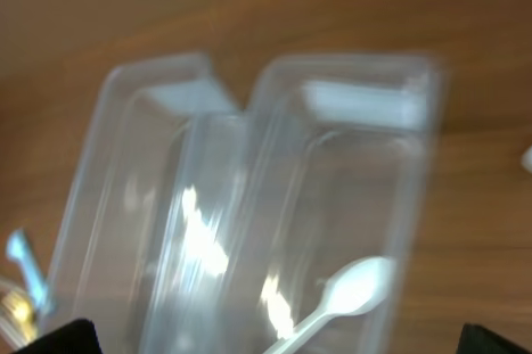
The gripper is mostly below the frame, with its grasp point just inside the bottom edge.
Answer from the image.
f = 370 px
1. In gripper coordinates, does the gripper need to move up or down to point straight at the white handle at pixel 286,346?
Down.
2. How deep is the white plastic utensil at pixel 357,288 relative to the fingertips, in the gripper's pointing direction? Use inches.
About 7.2 inches.
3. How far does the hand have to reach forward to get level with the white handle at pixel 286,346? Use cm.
About 17.5 centimetres.
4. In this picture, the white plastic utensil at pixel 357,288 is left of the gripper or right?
Right.
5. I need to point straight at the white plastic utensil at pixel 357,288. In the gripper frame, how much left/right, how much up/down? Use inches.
2.6 inches to the right; 4.9 inches down.
